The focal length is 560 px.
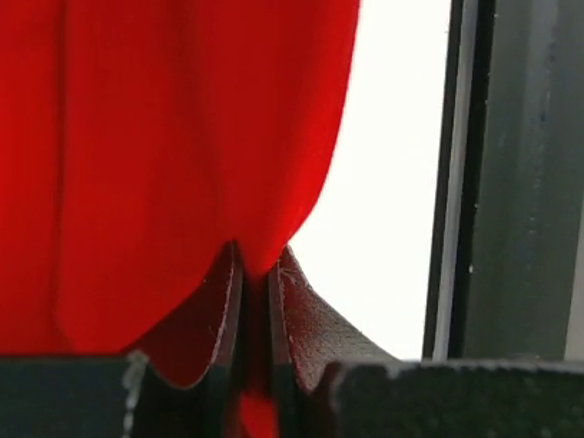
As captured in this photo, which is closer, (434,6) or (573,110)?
(434,6)

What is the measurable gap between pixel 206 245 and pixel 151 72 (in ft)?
0.18

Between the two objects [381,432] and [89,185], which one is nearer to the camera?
[381,432]

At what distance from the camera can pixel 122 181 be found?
0.16 m

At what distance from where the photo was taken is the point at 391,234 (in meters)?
0.28

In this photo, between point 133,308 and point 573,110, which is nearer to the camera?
point 133,308

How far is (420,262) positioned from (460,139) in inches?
2.89

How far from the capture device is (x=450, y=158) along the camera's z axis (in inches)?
11.95

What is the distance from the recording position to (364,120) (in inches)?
9.95

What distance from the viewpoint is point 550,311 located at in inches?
15.63

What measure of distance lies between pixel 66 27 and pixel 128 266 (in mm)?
71

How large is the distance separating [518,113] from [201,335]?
0.30 metres

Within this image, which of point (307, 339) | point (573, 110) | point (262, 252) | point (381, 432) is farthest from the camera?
point (573, 110)

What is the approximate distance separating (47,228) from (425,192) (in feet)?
0.63

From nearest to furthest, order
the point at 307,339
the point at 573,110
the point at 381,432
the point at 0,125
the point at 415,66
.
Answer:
the point at 381,432
the point at 307,339
the point at 0,125
the point at 415,66
the point at 573,110

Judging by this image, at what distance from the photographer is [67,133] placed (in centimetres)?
15.6

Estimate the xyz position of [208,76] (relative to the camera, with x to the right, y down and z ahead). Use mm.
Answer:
(-23, -39, 150)

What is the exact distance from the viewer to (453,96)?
29.6cm

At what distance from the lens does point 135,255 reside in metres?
0.16

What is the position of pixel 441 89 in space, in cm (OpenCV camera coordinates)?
(7.7, -6.7, 28.8)

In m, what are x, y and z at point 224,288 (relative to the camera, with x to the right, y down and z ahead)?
(-0.014, 0.014, 0.109)

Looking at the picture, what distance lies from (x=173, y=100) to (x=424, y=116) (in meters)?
0.16

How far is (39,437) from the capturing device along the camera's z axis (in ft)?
0.10
